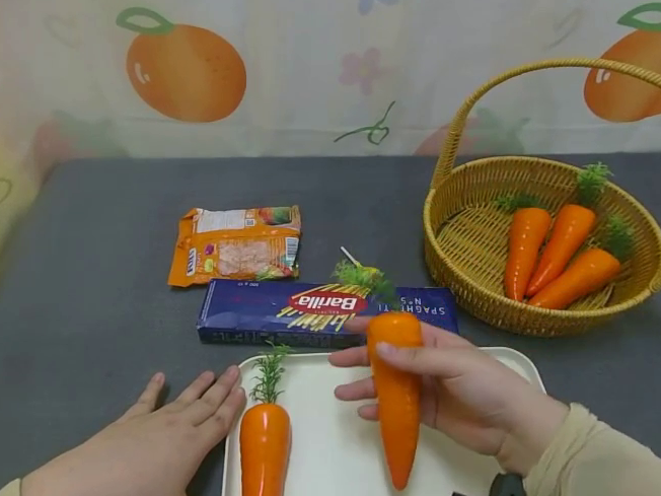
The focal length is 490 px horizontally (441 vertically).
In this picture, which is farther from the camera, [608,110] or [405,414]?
[608,110]

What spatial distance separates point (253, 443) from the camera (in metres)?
0.434

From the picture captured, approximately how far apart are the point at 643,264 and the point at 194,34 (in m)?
0.586

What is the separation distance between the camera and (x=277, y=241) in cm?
59.4

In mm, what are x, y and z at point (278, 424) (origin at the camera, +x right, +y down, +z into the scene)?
(-46, 172, 446)

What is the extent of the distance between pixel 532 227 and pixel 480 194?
9.3 centimetres

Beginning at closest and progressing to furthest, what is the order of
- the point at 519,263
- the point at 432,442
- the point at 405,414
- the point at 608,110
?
the point at 405,414 < the point at 432,442 < the point at 519,263 < the point at 608,110

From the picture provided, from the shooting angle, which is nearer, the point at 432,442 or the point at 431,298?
the point at 432,442

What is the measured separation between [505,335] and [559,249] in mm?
132

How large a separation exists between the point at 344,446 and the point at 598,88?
601 mm

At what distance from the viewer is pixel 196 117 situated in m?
0.685

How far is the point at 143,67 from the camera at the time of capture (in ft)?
1.997

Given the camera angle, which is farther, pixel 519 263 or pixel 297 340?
pixel 519 263

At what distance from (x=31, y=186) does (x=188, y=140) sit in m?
0.234

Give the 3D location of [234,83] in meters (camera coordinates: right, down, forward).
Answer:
(-0.128, -0.243, 0.629)

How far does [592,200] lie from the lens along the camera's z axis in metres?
0.607

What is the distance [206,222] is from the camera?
62.4cm

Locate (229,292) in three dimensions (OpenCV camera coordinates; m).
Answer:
(-0.111, 0.054, 0.538)

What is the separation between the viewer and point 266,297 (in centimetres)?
53.5

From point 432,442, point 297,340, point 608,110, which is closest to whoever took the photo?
point 432,442

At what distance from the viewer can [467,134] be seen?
726mm

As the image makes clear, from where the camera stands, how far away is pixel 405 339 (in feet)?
1.300

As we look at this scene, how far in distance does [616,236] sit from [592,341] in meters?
0.142
